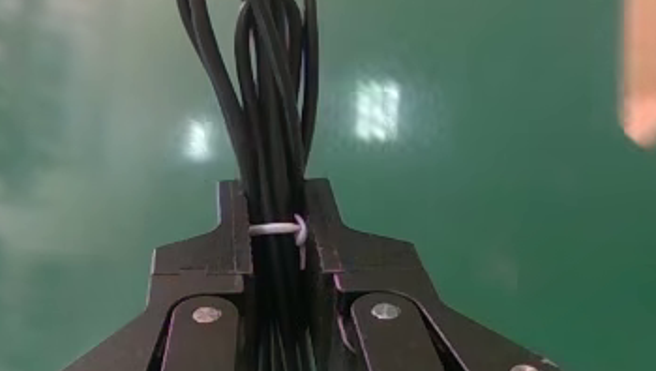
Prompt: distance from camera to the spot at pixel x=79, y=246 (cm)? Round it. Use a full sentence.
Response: The spot at pixel x=79, y=246 is at a depth of 150 cm.

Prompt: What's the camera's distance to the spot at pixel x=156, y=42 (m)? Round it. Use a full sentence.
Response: The spot at pixel x=156, y=42 sits 1.32 m from the camera.

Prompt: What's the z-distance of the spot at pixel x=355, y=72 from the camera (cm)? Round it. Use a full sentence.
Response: The distance from the camera to the spot at pixel x=355, y=72 is 91 cm.

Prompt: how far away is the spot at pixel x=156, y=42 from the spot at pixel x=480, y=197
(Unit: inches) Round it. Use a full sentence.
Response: In the real scene, the spot at pixel x=480, y=197 and the spot at pixel x=156, y=42 are separated by 29 in, point to point.

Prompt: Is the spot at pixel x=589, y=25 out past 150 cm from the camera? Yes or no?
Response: No.

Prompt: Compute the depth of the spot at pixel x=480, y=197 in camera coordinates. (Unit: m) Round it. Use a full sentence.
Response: The camera is separated from the spot at pixel x=480, y=197 by 0.75 m.

